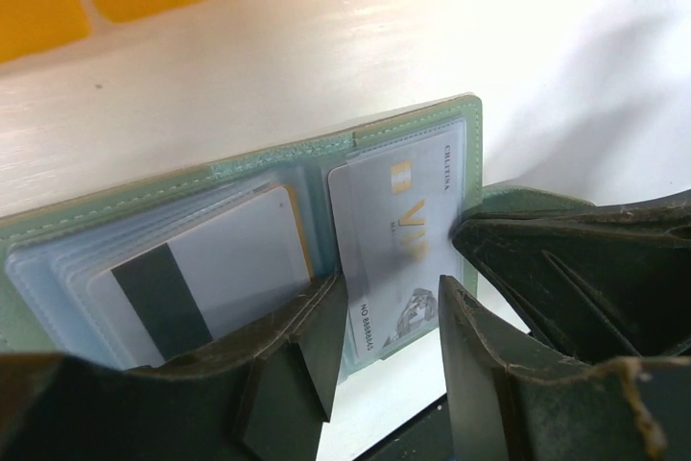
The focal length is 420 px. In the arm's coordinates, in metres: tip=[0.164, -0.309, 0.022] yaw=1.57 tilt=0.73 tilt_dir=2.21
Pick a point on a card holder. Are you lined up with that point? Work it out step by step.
Card holder: at (126, 266)
Going straight down, the gripper lands at: (372, 267)
Error right in the image: about -0.074 m
Error up in the image: about 0.026 m
Image right, in the arm's axes = (cos(yaw), sin(yaw)) = (cos(1.57), sin(1.57)) = (0.001, 1.000)
Image up, in the arm's axes = (-sin(yaw), cos(yaw)) = (-1.000, 0.001)
Move = error right * image right + error up * image up = -0.074 * (0.001, 1.000) + 0.026 * (-1.000, 0.001) = (-0.026, -0.074) m
New position = tip + move = (0.164, -0.309) + (-0.026, -0.074) = (0.138, -0.383) m
Distance to move = sqrt((-0.026)^2 + (-0.074)^2) = 0.078 m
Lined up (within 0.02 m)? 0.078 >= 0.02, so no
